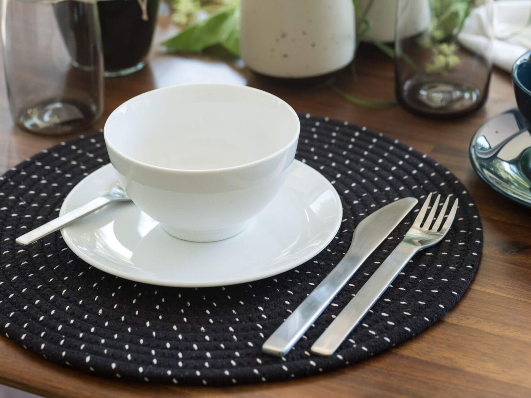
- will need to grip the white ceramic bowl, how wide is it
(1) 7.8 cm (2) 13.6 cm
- 2
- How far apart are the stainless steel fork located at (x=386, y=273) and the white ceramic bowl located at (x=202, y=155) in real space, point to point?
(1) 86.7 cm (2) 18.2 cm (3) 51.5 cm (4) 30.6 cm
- 2
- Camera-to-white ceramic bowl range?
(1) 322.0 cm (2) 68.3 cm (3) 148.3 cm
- 2
